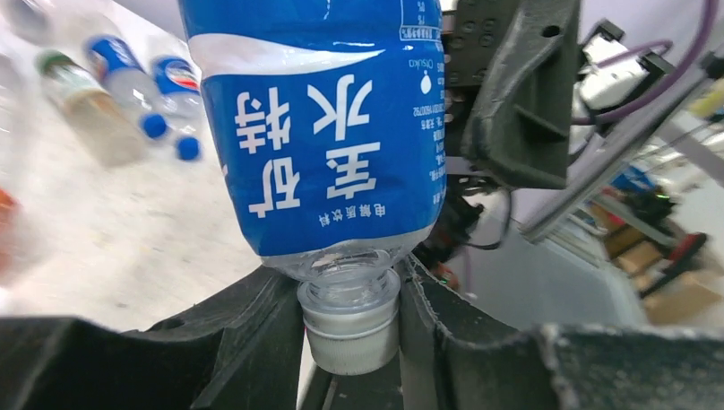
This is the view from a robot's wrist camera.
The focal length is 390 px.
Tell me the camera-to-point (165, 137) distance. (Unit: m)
0.511 metres
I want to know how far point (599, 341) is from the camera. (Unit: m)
0.032 metres
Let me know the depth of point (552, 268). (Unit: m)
0.762 metres
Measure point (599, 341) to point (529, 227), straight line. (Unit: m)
0.813 metres
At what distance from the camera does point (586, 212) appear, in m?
1.079 metres
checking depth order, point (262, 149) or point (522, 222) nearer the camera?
point (262, 149)
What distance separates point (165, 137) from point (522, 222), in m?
0.671 metres
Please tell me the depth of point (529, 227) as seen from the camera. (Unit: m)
0.780 metres
